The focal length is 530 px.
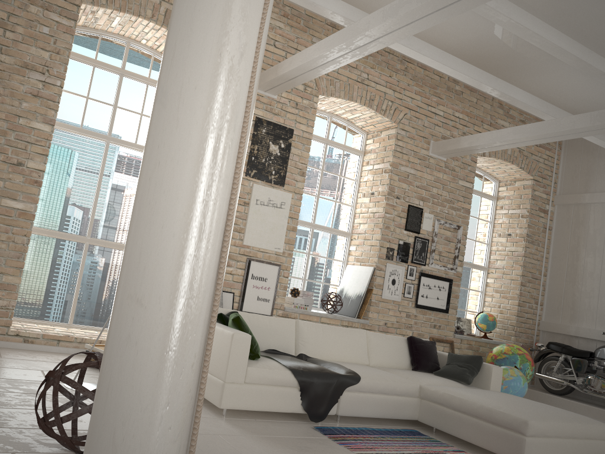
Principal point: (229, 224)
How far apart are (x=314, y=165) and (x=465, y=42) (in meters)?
2.61

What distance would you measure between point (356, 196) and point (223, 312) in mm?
3997

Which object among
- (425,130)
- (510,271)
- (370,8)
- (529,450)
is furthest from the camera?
(510,271)

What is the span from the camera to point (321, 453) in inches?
145

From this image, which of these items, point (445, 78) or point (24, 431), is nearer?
point (24, 431)

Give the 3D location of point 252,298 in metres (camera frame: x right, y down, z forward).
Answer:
(0.28, 0.93, 6.62)

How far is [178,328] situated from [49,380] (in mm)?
2206

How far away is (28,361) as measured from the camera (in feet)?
16.0

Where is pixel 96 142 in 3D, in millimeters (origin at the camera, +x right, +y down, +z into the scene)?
(-1644, -1008, 6469)

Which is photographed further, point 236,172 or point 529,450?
point 529,450

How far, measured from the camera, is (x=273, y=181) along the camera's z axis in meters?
6.78

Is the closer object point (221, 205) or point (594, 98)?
point (221, 205)

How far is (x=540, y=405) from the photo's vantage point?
15.4 feet

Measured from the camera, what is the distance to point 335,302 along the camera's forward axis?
720 centimetres

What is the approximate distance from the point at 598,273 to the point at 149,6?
26.5 ft

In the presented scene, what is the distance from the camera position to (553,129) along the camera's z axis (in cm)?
636

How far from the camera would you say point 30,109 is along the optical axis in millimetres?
5477

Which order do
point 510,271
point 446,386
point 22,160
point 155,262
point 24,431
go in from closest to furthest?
point 155,262 < point 24,431 < point 446,386 < point 22,160 < point 510,271

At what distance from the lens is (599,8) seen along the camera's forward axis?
5913 millimetres

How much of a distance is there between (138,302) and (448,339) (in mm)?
8080

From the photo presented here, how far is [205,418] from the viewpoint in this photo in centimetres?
402

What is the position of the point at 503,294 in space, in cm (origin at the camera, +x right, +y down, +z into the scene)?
(478, 122, 921)

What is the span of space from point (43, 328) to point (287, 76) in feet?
13.0
